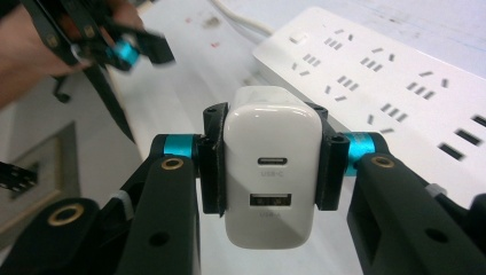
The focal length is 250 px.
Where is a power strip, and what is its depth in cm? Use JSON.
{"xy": [392, 93], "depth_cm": 18.1}
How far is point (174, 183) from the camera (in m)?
0.067
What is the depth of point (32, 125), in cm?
173.2
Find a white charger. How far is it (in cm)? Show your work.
Location: (272, 134)
Opposite edges: (226, 167), (316, 167)
Span in pixels = 316 - 226 = 90 px
Physical span ≈ 3.2 cm
Distance = focal length * physical span / span in pixels = 250 * 3.2 / 90 = 8.9 cm
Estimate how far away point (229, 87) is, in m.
0.283
